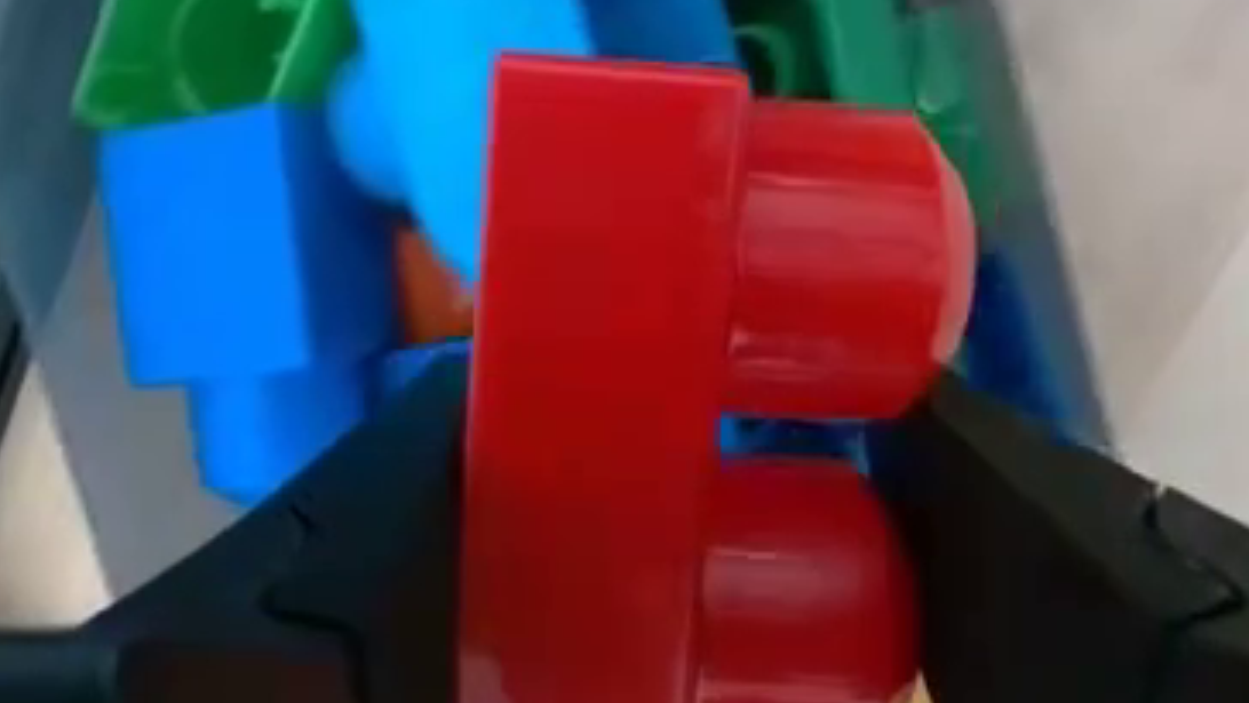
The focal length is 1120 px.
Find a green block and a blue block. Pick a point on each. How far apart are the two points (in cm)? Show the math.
Green block: pixel (224, 18), depth ≈ 16.3 cm
Blue block: pixel (248, 238), depth ≈ 15.5 cm
Difference in the image plane ≈ 3.2 cm
Depth difference = 16.3 - 15.5 = 0.8 cm
Straight-line distance = √(difference in the image plane² + depth difference²) = √(3.2² + 0.8²) = 3.3 cm
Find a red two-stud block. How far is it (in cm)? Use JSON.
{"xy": [729, 252], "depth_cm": 7.9}
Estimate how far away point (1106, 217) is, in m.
0.193
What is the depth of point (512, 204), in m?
0.078
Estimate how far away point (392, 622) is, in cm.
6.7
